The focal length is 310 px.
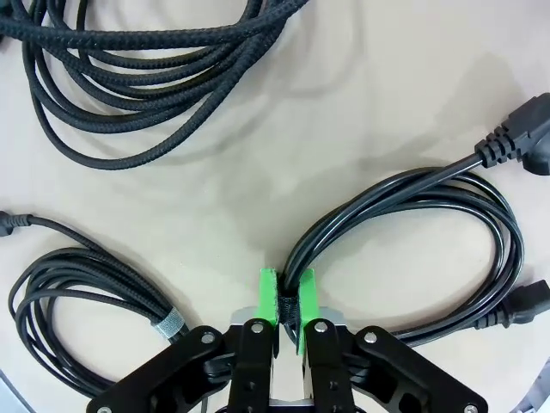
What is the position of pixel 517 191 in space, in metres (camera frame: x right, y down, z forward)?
(0.138, -0.012, 0.142)

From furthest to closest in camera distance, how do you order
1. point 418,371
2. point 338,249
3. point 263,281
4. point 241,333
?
point 338,249
point 263,281
point 241,333
point 418,371

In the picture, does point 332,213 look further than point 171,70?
Yes

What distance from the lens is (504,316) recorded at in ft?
0.528

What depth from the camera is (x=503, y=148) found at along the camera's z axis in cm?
11.6

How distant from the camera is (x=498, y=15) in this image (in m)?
0.107

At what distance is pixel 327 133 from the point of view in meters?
0.133

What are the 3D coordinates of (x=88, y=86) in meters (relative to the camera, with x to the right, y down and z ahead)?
(-0.083, -0.056, 0.113)

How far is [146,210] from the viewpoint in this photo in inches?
5.76

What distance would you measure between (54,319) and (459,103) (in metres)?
0.285

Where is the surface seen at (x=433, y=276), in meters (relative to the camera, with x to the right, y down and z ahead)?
(0.089, 0.036, 0.162)

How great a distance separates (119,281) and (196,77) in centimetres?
10.9

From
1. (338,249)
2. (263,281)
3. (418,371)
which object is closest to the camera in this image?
(418,371)

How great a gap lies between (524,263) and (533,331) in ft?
0.296

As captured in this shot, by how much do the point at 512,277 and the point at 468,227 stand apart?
0.054m

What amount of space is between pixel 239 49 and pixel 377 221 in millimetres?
101

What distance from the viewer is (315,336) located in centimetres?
10.0

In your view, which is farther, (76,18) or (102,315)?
(102,315)

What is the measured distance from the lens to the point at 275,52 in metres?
0.120

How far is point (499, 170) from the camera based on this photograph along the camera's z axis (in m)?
0.138

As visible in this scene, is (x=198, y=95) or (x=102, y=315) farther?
(x=102, y=315)

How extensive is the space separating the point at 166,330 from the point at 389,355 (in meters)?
0.119

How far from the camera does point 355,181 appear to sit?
141 millimetres
